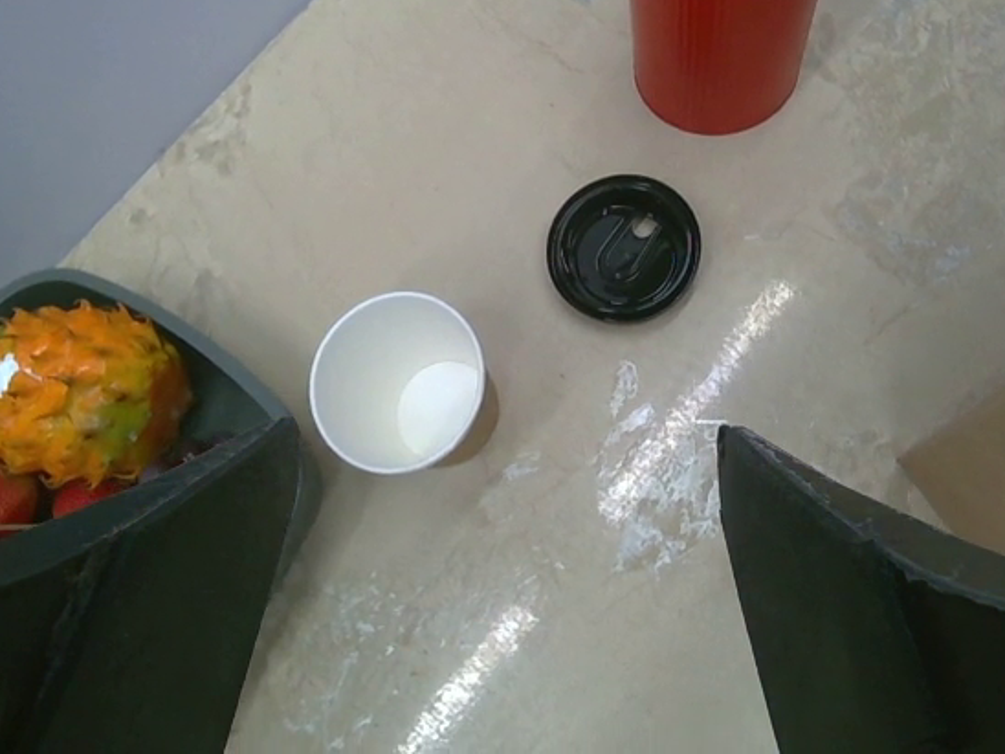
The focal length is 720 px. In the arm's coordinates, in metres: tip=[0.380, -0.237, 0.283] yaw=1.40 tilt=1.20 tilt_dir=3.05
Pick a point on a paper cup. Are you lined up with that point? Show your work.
Paper cup: pixel (398, 373)
Going straight down, the gripper lands at: (622, 523)
Gap right in the image: about -0.122 m
Gap up in the image: about 0.083 m
Image right, in the arm's axes = (cos(yaw), sin(yaw)) = (cos(1.40), sin(1.40)) = (0.170, 0.985)
Image up, in the arm's axes = (-sin(yaw), cos(yaw)) = (-0.985, 0.170)
Move = gap right * image right + gap up * image up = -0.122 * (0.170, 0.985) + 0.083 * (-0.985, 0.170) = (-0.102, -0.106) m
New position = tip + move = (0.380, -0.237) + (-0.102, -0.106) = (0.278, -0.343) m
Length of the move = sqrt((-0.102)^2 + (-0.106)^2) = 0.147 m
Lined up (within 0.02 m)? 0.147 >= 0.02, so no
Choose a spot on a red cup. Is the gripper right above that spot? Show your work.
Red cup: pixel (721, 15)
Going straight down, the gripper lands at: (622, 523)
Gap right in the image: about 0.070 m
Gap up in the image: about 0.231 m
Image right, in the arm's axes = (cos(yaw), sin(yaw)) = (cos(1.40), sin(1.40)) = (0.170, 0.985)
Image up, in the arm's axes = (-sin(yaw), cos(yaw)) = (-0.985, 0.170)
Move = gap right * image right + gap up * image up = 0.070 * (0.170, 0.985) + 0.231 * (-0.985, 0.170) = (-0.216, 0.108) m
New position = tip + move = (0.380, -0.237) + (-0.216, 0.108) = (0.164, -0.129) m
Length of the move = sqrt((-0.216)^2 + 0.108^2) = 0.241 m
Lined up (within 0.02 m)? 0.241 >= 0.02, so no
